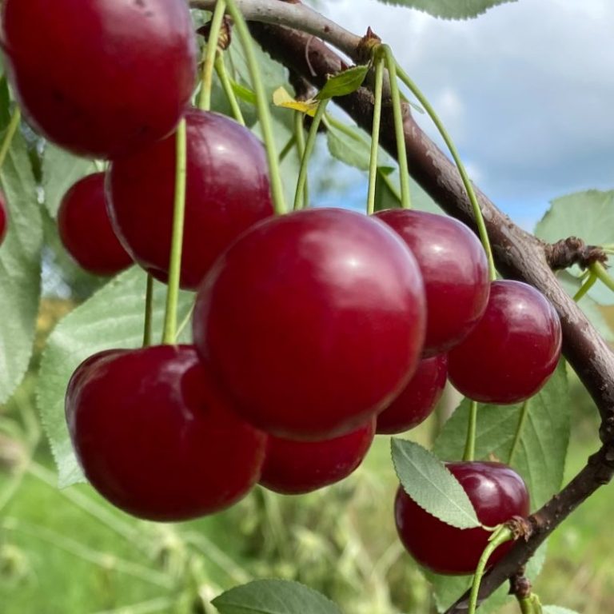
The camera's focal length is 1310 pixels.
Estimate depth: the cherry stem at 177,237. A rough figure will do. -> It's roughly 14 cm from the lens.
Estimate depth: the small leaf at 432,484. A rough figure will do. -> It's roughly 18 cm from the lens.
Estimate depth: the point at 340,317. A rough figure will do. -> It's roughly 13 cm from the lens.
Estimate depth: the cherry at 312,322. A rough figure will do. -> It's roughly 12 cm from the lens.
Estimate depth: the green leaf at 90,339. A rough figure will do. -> It's roughly 23 cm from the lens.
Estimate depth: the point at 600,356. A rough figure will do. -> It's roughly 20 cm from the lens.
